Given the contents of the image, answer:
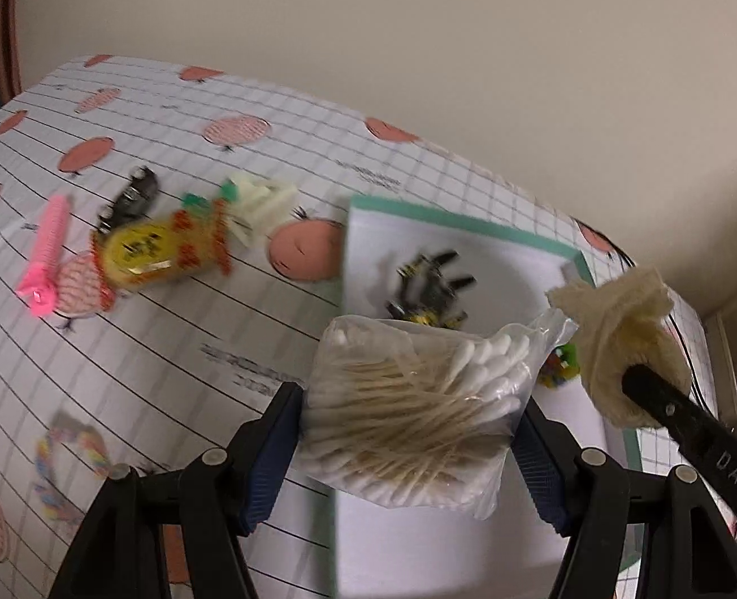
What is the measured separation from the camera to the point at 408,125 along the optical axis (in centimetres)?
40.5

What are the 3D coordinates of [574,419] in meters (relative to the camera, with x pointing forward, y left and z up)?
(0.226, -0.159, -0.095)

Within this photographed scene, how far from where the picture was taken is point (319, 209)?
28.0 cm

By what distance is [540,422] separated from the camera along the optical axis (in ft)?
0.28

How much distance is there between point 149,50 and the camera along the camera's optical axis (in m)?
0.37

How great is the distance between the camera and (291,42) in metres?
0.36

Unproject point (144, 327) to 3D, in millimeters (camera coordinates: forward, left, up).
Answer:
(193, 147, -18)

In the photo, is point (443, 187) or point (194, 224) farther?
point (443, 187)

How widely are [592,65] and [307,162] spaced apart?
34.4 cm

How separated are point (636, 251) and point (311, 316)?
1.662 feet

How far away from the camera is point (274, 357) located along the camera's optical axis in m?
0.21

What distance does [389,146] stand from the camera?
0.35 metres

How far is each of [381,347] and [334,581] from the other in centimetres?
13.9

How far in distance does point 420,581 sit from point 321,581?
56mm

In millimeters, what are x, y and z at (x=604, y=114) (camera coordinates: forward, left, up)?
(309, -283, 230)

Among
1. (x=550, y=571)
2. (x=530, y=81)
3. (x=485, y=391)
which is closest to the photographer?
(x=485, y=391)

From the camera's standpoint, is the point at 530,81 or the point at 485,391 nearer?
the point at 485,391

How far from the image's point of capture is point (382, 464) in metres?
0.10

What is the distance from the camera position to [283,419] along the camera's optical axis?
93mm

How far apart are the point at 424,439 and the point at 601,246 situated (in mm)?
405

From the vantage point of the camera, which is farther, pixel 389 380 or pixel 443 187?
pixel 443 187

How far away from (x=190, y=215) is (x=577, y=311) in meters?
0.24

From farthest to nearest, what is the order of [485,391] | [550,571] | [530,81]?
[530,81]
[550,571]
[485,391]
